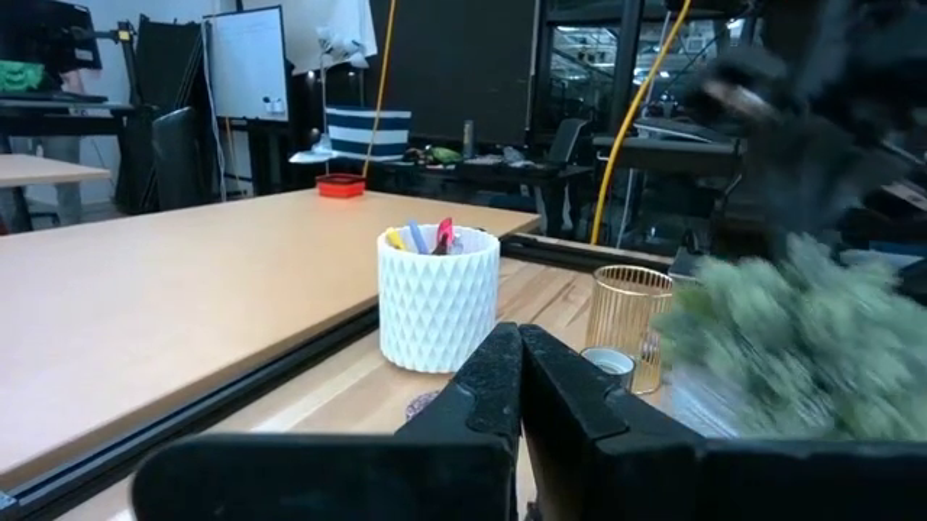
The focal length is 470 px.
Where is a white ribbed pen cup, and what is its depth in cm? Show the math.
Pixel: (439, 288)
Edge pixels: (380, 299), (496, 299)
Apparent size = 496 - 380 = 116 px
True size ≈ 11.2 cm
Depth = focal length · true size / apparent size = 470 · 11.2 / 116 = 45.4 cm
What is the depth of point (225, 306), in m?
0.594
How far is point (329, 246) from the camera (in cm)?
85.6
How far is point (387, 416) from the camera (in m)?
0.389
